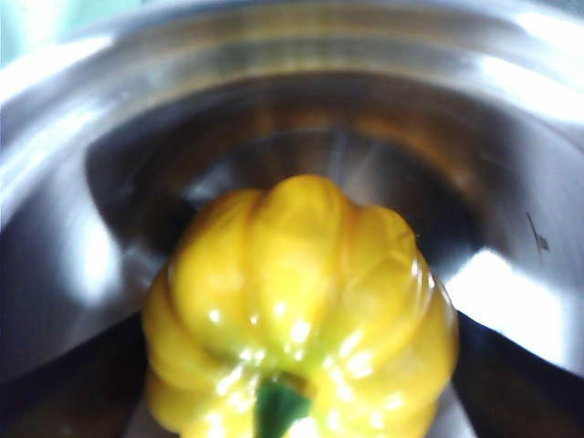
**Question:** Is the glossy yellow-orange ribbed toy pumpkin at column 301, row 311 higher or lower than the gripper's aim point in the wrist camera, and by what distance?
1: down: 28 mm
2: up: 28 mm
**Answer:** 2

